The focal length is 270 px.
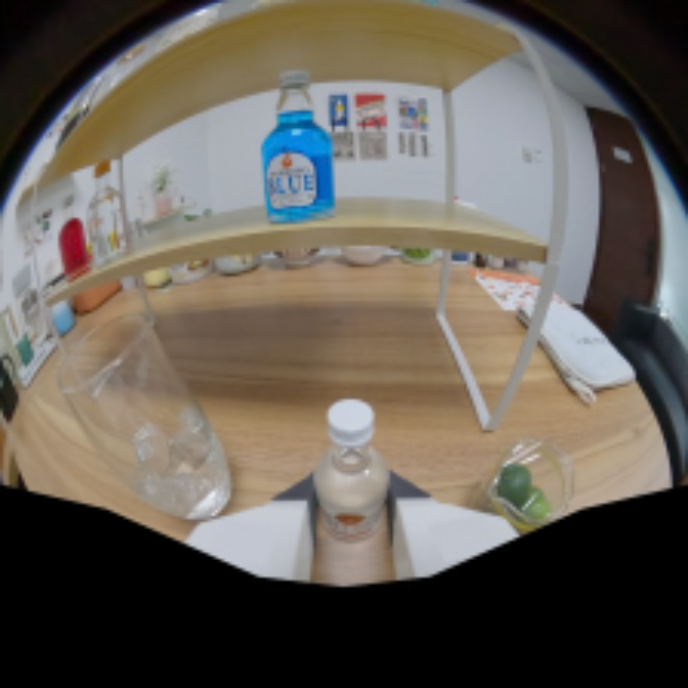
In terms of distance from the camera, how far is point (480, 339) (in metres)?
0.31

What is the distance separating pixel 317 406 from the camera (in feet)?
0.77

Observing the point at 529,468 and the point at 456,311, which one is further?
the point at 456,311

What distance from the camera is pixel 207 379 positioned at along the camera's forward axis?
0.880 feet

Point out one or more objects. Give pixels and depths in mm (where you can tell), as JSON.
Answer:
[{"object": "small clear bottle", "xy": [351, 489]}, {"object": "blue bottle", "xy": [296, 148], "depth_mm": 105}, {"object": "wooden table", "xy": [339, 360], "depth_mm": 288}, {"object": "red bottle", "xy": [72, 247]}, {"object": "small glass bowl", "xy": [526, 483]}, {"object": "wooden shelf", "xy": [308, 238], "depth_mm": 118}]

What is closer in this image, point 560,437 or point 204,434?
point 204,434

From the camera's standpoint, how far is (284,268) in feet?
1.81

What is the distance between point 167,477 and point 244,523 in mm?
56

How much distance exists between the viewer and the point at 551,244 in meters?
0.10

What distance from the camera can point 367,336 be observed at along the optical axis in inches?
12.82

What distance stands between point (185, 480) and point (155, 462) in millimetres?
23

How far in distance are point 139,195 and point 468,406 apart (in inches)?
63.85

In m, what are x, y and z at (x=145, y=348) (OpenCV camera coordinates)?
(-0.082, 0.001, 0.089)

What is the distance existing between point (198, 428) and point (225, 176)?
2121 mm

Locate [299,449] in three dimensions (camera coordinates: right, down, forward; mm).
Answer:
(-35, 81, 197)

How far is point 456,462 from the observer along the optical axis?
17.9cm

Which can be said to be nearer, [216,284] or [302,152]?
[302,152]

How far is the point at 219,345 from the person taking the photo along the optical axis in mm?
322
